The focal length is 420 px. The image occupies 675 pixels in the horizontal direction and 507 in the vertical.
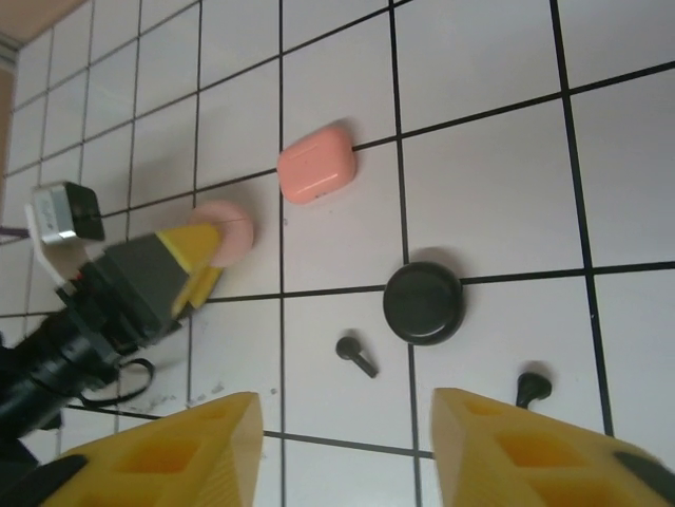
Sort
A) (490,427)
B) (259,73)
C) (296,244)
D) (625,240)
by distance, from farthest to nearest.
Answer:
(259,73) > (296,244) > (625,240) > (490,427)

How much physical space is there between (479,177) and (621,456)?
0.680ft

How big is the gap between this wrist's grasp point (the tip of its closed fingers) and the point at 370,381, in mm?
181

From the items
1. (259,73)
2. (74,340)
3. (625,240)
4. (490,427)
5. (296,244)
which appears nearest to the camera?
(490,427)

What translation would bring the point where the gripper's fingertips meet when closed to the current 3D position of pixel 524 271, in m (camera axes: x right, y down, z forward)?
(0.102, -0.027, 0.136)

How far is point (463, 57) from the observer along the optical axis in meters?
0.26

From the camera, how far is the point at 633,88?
0.703ft

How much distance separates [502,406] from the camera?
0.08m

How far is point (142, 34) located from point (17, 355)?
36.8 cm

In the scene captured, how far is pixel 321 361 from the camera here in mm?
288

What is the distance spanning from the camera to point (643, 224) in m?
0.20

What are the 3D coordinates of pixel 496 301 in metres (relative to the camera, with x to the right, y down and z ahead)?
(0.090, 0.025, 0.235)

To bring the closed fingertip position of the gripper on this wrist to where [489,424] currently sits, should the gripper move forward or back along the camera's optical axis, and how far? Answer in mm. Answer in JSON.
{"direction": "back", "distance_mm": 21}

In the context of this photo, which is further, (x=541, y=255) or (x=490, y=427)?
(x=541, y=255)

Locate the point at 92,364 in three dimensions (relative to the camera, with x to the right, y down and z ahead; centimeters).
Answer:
(-15.7, 6.9, 26.5)

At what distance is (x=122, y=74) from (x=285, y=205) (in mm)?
301

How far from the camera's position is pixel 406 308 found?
24.4 cm

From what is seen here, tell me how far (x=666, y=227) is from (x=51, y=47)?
726 mm

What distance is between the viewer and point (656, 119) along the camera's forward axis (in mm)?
208

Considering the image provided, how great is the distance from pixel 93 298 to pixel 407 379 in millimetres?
200

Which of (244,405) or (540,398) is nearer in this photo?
(244,405)

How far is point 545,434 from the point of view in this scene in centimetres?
7.0

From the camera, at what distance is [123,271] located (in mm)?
259

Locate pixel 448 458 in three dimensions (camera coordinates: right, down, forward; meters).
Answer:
(0.022, 0.039, 0.081)

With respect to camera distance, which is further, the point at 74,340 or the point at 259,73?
the point at 259,73

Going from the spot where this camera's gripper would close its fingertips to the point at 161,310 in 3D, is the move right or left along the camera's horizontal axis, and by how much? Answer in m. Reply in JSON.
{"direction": "left", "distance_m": 0.114}

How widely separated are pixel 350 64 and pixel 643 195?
0.21 meters
